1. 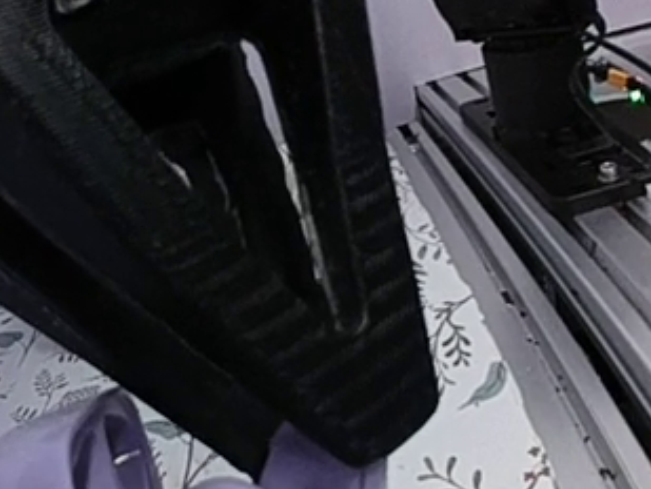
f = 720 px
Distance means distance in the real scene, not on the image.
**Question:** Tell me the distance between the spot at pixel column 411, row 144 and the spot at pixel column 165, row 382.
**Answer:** I get 48.8 cm.

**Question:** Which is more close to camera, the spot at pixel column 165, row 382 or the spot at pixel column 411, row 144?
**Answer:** The spot at pixel column 165, row 382 is nearer the lens.

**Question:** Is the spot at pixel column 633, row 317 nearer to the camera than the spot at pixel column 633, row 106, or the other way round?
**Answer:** The spot at pixel column 633, row 317 is in front.

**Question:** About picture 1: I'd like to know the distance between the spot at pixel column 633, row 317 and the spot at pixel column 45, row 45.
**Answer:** Estimated: 25.1 cm.

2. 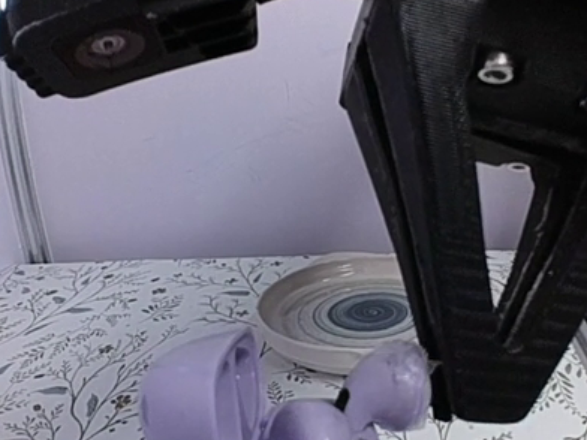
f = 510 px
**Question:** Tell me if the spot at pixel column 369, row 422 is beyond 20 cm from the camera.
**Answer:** no

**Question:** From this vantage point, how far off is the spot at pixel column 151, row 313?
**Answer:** About 47.5 cm from the camera.

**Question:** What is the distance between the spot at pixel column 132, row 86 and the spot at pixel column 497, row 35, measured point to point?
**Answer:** Straight line: 63.3 cm.

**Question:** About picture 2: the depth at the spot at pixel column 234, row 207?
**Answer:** It's 65.4 cm away.

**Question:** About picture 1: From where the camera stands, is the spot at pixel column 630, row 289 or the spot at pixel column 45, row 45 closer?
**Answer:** The closer one is the spot at pixel column 45, row 45.

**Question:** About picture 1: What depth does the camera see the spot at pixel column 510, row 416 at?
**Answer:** The camera is 23.5 cm from the spot at pixel column 510, row 416.

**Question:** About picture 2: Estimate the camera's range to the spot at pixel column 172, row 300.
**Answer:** Looks like 50.5 cm.

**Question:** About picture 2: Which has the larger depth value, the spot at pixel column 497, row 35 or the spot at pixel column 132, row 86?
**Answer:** It would be the spot at pixel column 132, row 86.

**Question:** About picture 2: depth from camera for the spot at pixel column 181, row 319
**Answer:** The spot at pixel column 181, row 319 sits about 45.8 cm away.

